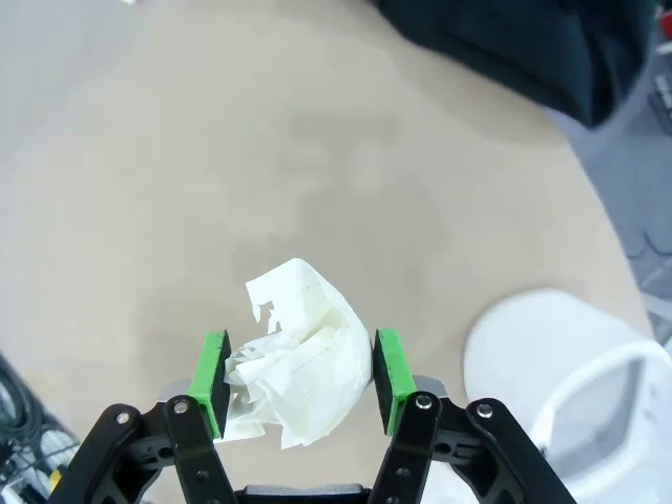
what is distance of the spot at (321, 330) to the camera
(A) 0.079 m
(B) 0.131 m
B
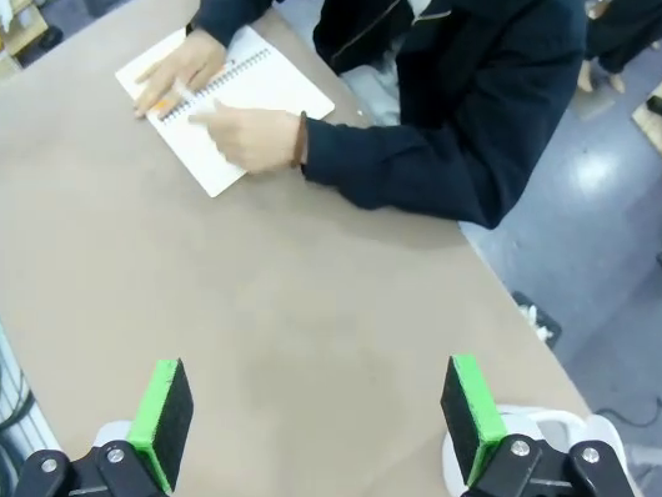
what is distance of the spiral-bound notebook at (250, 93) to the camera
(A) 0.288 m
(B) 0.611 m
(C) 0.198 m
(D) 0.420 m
B
